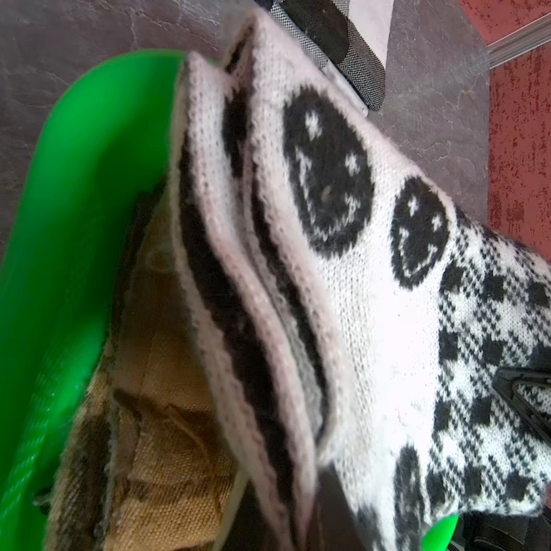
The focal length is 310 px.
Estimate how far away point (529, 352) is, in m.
0.236
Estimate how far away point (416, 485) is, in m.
0.175
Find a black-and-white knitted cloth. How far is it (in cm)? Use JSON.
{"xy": [364, 305], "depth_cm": 14.5}
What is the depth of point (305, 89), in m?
0.116
